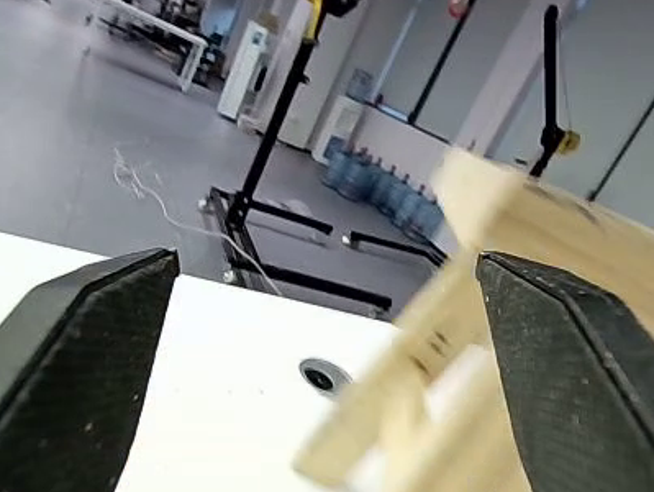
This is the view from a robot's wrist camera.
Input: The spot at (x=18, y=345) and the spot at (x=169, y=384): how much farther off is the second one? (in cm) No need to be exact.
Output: Roughly 30 centimeters.
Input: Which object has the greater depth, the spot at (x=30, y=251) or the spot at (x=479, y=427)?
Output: The spot at (x=30, y=251) is deeper.
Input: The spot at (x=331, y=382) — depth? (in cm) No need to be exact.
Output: 45 centimeters from the camera.
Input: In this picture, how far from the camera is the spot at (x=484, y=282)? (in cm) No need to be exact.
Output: Roughly 10 centimeters.
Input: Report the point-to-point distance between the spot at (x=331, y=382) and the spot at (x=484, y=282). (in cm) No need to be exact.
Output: They're about 37 centimeters apart.
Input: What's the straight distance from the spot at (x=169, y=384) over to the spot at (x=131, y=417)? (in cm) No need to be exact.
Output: Somewhere around 29 centimeters.
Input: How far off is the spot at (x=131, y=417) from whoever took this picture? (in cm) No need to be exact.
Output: I'd estimate 8 centimeters.
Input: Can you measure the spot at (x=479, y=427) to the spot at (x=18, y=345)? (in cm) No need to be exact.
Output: 15 centimeters
